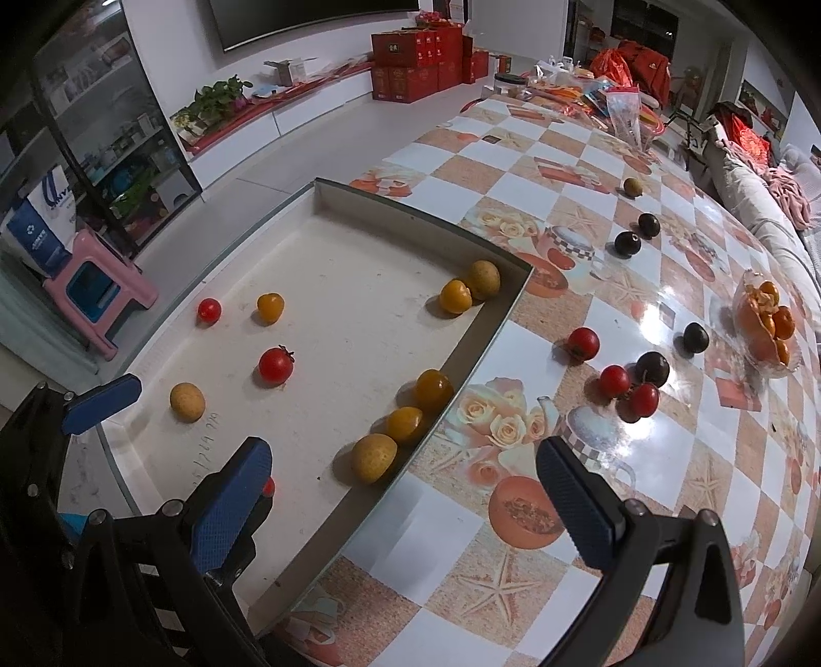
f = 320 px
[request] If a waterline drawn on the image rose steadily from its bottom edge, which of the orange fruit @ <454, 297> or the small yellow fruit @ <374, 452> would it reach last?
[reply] the orange fruit
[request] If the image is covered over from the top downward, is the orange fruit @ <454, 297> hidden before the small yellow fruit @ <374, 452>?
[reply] yes
